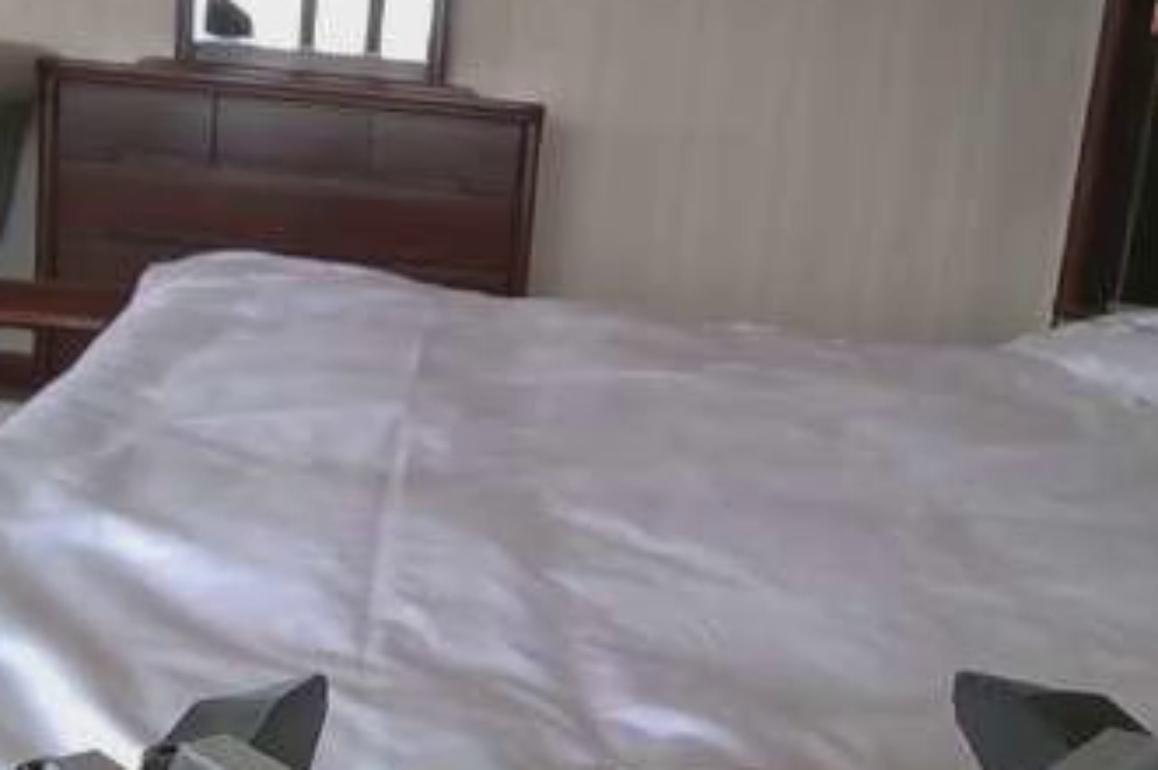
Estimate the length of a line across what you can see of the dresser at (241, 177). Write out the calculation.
Physical size ≈ 113.1 cm
Endpoints: (45, 171), (534, 187)
Size in pixels = √((534 - 45)² + (187 - 171)²) = 489 px
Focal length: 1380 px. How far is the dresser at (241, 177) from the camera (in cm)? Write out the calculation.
Distance = focal length · physical size / size in pixels = 1380 · 113.1 / 489 = 319.2 cm
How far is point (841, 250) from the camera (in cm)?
390.0
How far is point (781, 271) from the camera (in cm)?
389.3
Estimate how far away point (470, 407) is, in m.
1.115
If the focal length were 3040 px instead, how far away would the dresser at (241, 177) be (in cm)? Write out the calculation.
Distance = focal length · physical size / size in pixels = 3040 · 113.1 / 489 = 703.1 cm
